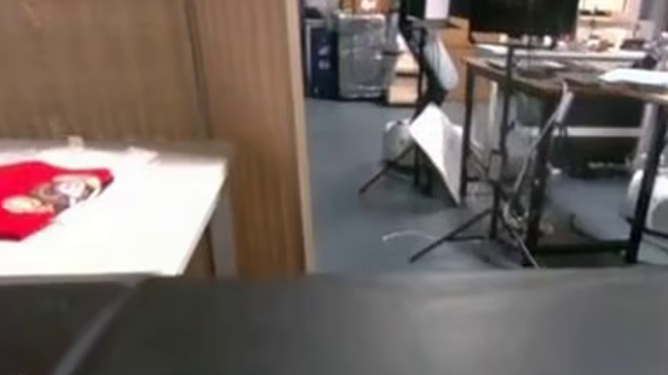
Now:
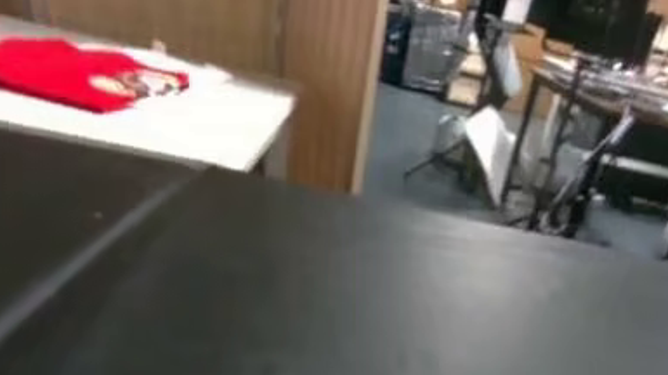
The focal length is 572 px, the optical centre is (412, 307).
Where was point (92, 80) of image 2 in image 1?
[7, 203]
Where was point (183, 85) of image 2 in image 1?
[105, 182]
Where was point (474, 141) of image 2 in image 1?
[422, 143]
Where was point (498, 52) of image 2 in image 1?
[428, 50]
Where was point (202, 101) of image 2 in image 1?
[127, 194]
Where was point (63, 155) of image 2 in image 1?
out of view
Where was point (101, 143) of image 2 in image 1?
[23, 278]
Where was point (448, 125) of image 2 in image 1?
[394, 132]
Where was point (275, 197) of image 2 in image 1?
[220, 295]
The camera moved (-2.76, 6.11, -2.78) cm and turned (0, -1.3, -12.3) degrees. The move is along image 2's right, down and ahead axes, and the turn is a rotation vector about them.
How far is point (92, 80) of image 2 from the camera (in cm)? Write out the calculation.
Match in image 1: (7, 203)
Lens distortion: small
Without the rotation = (7, 203) rotated by (0, 1.3, 12.3) degrees = (57, 123)
Parallax in y = 123 − 80 = 43 px
Pixels from centre = 123 − 307 = -184 px
Depth = (focal length × move down − pixels from centre × move ahead) / parallax = (572 × 6.11 − (-184) × (-2.78)) / 43 = (3494.92 − 511.52) / 43 = 2983.4 / 43 = 69.4 cm
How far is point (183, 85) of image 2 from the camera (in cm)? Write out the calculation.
Match in image 1: (105, 182)
Lens distortion: small
Without the rotation = (105, 182) rotated by (0, 1.3, 12.3) degrees = (155, 123)
Parallax in y = 123 − 85 = 38 px
Pixels from centre = 123 − 307 = -184 px
Depth = (focal length × move down − pixels from centre × move ahead) / parallax = (572 × 6.11 − (-184) × (-2.78)) / 38 = (3494.92 − 511.52) / 38 = 2983.4 / 38 = 78.5 cm
